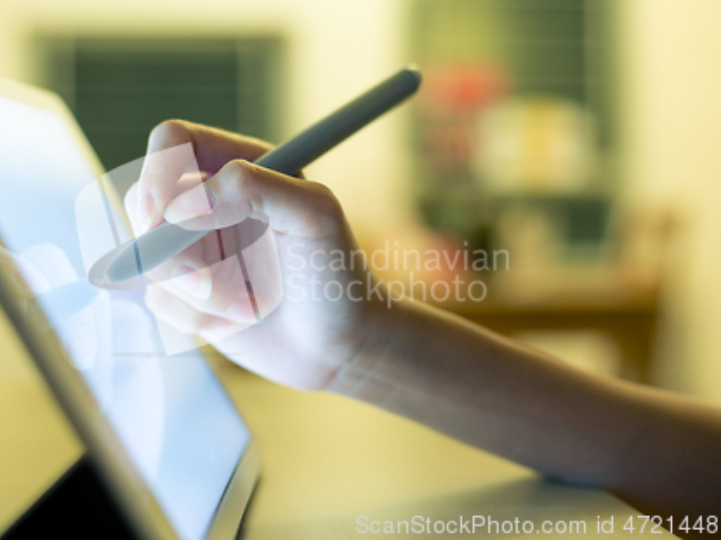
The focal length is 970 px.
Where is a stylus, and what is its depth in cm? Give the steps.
Pixel: (273, 160)
Edges: (92, 282), (419, 73)
Size in pixels = √((419 - 92)² + (282 - 73)²) = 388 px
True size ≈ 13.5 cm
Depth = focal length × true size / size in pixels = 970 × 13.5 / 388 = 33.8 cm
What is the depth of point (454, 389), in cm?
34.2
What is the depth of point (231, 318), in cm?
36.1
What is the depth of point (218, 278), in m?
0.358
